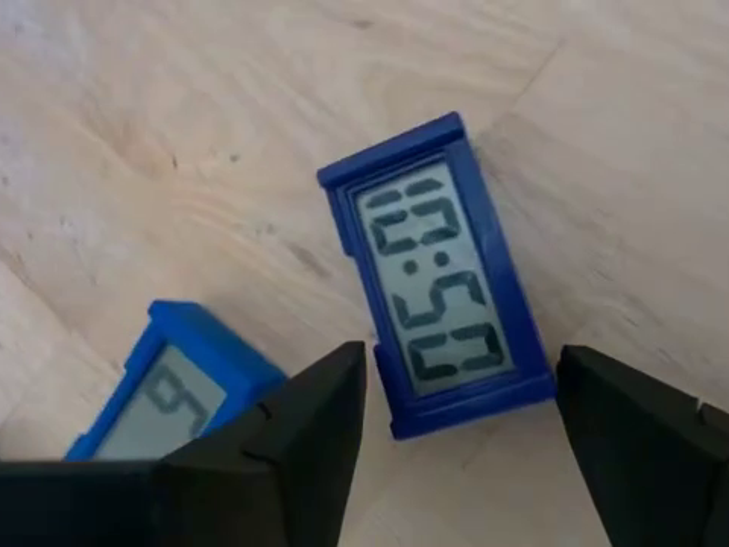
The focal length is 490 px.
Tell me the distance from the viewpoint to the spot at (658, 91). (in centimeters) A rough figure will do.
10 cm
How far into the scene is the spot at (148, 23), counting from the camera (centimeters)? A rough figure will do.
14 cm
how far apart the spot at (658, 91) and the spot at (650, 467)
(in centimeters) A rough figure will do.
8 cm
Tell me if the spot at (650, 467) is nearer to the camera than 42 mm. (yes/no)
no
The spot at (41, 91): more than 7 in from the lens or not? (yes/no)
no
